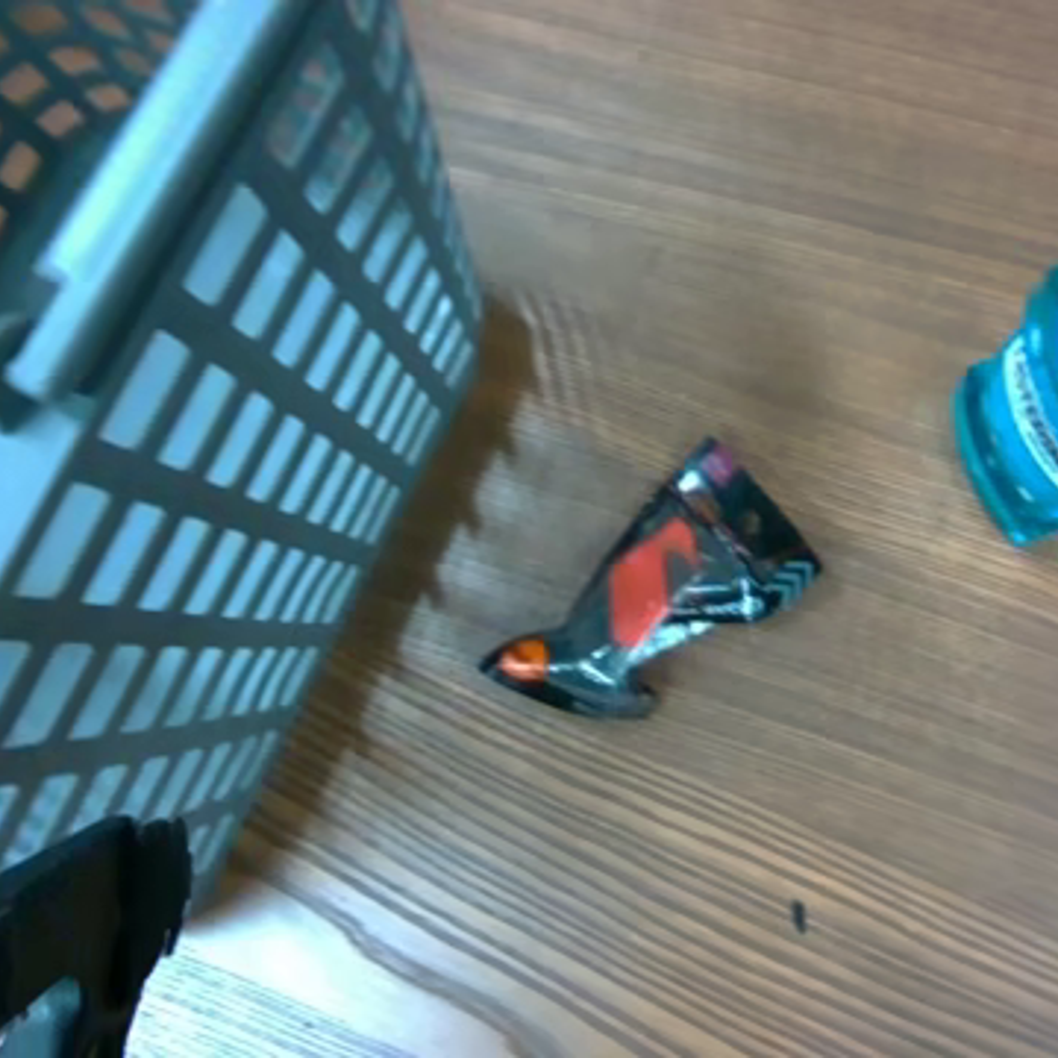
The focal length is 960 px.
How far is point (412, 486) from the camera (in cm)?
40.9
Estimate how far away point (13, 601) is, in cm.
19.1
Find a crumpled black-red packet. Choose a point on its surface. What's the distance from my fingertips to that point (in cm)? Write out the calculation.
Where the fingertips would meet: pixel (630, 868), depth ≈ 9.5 cm
Crumpled black-red packet: pixel (653, 589), depth ≈ 39.2 cm
Ahead = object depth - fingertip depth = 39.2 - 9.5 = 29.7 cm
Right of the fingertips ≈ 0.7 cm
Down from the fingertips ≈ -1.0 cm
Total distance = sqrt(ahead^2 + right^2 + down^2) = sqrt(29.7^2 + 0.7^2 + (-1.0)^2) = 29.7 cm
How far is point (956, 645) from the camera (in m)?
0.41
